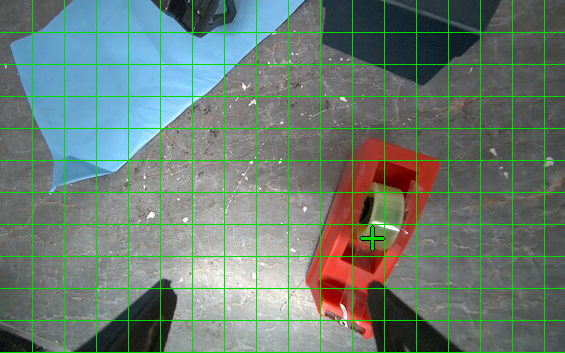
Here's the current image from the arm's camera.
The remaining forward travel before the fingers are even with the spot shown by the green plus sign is 5.5 cm.
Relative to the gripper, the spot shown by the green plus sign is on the right.
